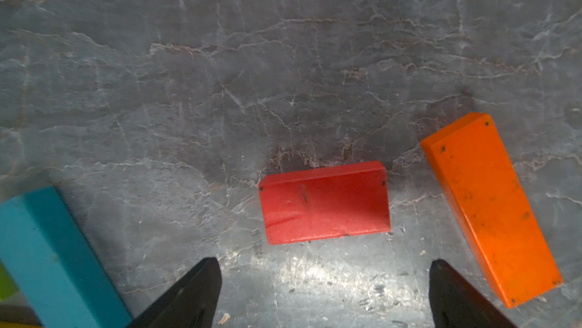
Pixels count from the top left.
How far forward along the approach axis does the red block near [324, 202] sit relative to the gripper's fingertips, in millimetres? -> 24
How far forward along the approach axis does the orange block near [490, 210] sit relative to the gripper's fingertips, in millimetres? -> 21
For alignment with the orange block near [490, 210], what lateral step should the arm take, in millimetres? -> right: 79
